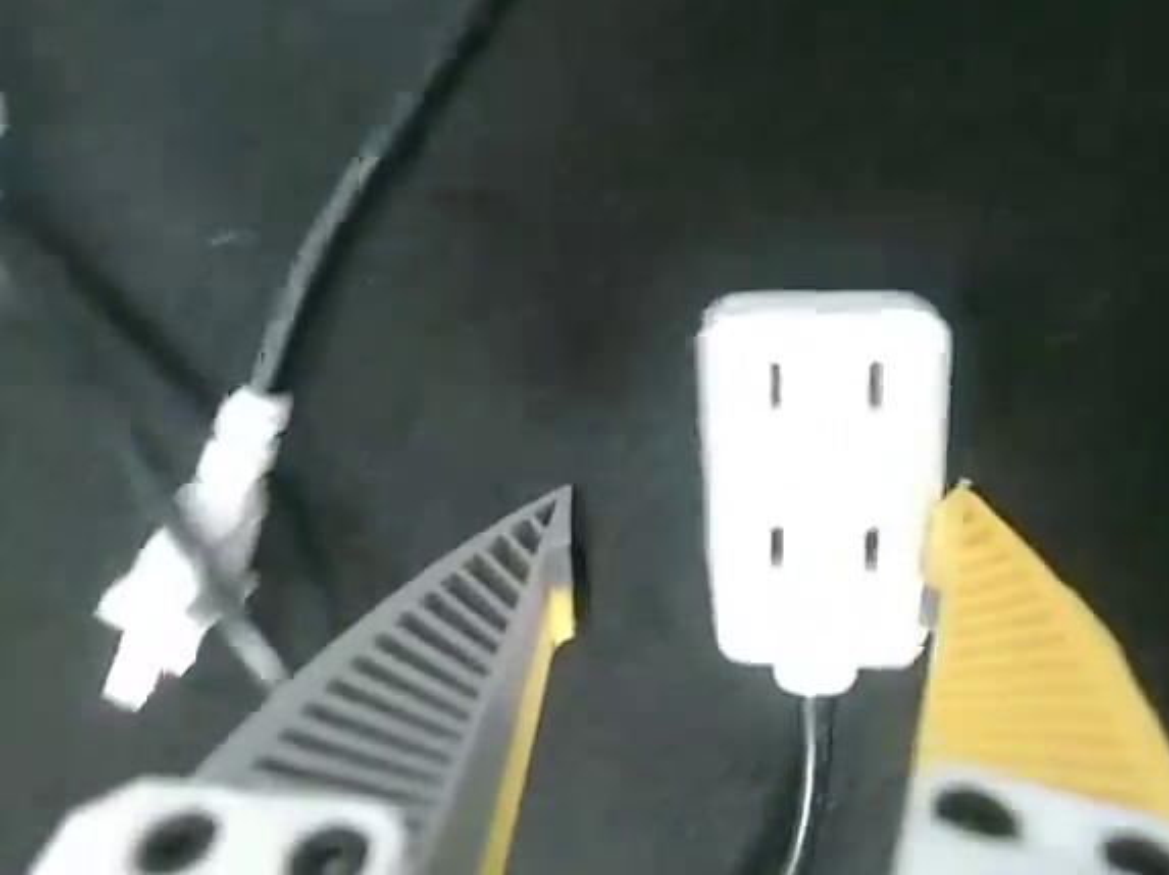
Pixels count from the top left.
Edge to edge, the white outlet block at pixel 823,480 spans 1.2 inches.
The span of the white outlet block at pixel 823,480 along its longest direction is 2.2 inches.
Along the camera's viewing axis, the white outlet block at pixel 823,480 is 4.7 inches out.
